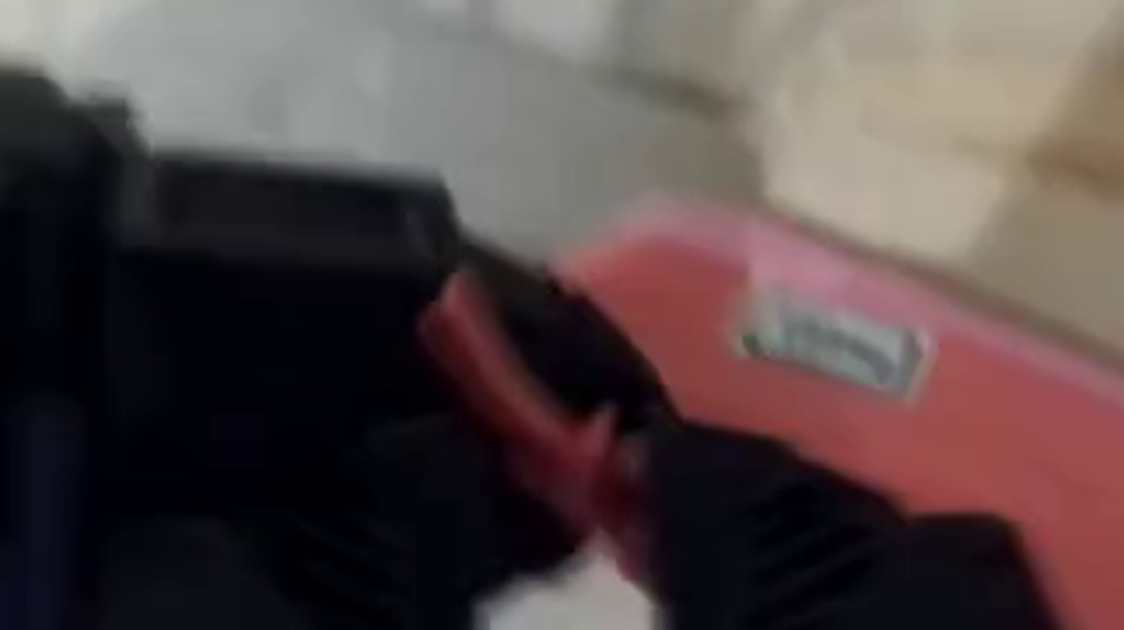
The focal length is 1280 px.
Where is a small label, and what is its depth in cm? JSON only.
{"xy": [845, 348], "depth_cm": 25.2}
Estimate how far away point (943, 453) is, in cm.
24.7
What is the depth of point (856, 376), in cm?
25.1
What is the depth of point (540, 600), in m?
0.34
